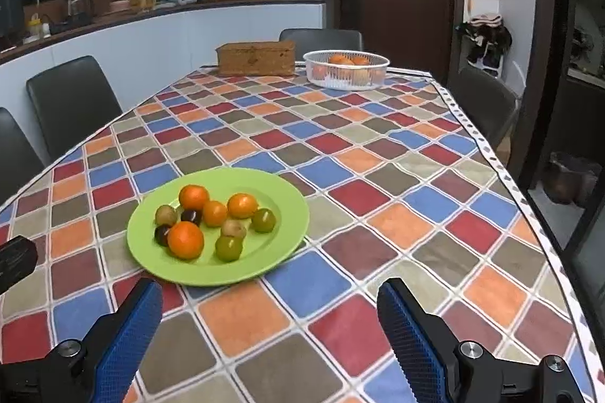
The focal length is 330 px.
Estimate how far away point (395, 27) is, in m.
2.10
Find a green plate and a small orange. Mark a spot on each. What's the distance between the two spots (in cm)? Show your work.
Green plate: pixel (263, 251), depth ≈ 34.8 cm
Small orange: pixel (183, 237), depth ≈ 33.5 cm
Gap in the image plane ≈ 8.5 cm
Depth gap = 34.8 − 33.5 = 1.3 cm
Straight-line distance = √(gap in the image plane² + depth gap²) = √(8.5² + 1.3²) = 8.6 cm
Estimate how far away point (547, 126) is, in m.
1.41
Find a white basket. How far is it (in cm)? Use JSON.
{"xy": [346, 77], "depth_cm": 84.6}
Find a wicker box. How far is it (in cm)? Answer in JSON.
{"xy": [237, 58], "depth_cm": 102.3}
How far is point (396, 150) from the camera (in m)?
0.56
